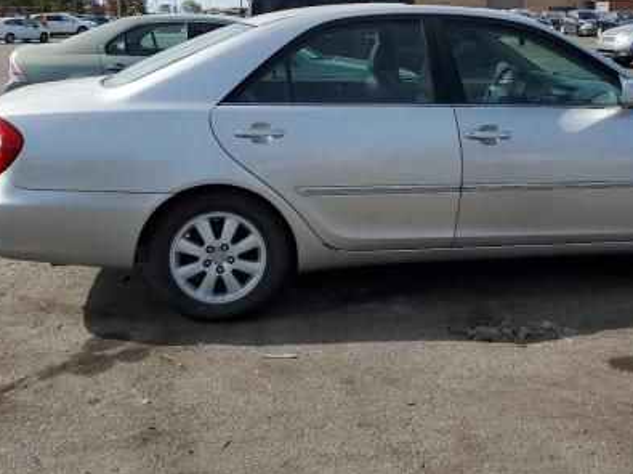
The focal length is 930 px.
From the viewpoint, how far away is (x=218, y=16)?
37.6 feet

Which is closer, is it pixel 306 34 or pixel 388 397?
pixel 388 397

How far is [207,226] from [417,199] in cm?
105

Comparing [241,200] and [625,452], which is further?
[241,200]

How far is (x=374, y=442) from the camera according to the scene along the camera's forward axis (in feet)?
11.4

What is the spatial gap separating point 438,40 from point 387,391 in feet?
6.33

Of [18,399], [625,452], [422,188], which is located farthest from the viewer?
[422,188]

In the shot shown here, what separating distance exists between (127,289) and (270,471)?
90.5 inches

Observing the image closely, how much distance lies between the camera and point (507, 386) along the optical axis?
394 cm

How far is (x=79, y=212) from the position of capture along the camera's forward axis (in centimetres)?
454

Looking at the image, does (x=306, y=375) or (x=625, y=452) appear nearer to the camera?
(x=625, y=452)

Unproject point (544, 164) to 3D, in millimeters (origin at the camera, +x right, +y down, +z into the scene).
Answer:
(1169, -374, 4726)

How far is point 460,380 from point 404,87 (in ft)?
5.17

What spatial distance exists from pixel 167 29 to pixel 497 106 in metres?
6.98

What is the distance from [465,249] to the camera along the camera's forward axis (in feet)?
15.8

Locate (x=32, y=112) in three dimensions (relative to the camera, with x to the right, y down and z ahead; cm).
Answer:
(-138, -60, 461)

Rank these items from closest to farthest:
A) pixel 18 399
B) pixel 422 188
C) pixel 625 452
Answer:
pixel 625 452
pixel 18 399
pixel 422 188

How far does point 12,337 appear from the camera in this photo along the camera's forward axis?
15.3ft

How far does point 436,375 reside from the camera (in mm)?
4072

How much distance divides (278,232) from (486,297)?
1.25m

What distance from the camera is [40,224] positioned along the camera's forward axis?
4.55 m

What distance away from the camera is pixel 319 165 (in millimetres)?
4582

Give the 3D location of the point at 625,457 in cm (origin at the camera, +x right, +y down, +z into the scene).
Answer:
(111, 80, 332)
